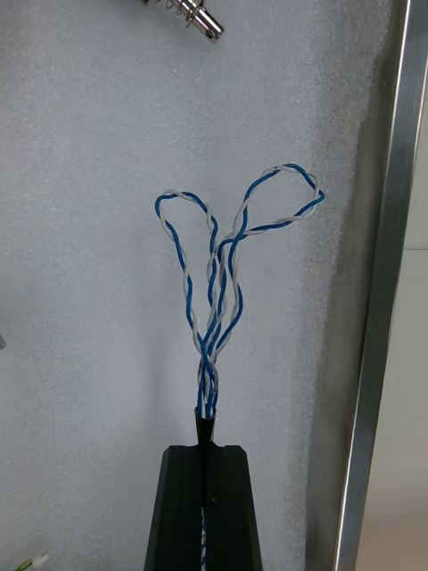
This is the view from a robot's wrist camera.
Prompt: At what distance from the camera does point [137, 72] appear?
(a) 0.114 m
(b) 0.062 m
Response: (a)

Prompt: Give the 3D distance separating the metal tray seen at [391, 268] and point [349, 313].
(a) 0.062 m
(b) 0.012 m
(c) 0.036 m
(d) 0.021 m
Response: (c)

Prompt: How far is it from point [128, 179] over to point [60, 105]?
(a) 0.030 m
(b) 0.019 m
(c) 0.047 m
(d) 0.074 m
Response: (a)

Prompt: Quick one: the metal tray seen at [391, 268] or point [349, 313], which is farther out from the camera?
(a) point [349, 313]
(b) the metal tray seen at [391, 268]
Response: (a)

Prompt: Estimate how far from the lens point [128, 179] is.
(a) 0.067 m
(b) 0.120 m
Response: (b)

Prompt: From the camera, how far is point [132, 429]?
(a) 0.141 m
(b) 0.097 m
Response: (a)

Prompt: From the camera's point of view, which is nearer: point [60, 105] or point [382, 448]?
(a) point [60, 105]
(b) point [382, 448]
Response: (a)

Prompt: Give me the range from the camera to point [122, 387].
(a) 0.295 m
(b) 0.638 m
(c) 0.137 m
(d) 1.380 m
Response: (c)

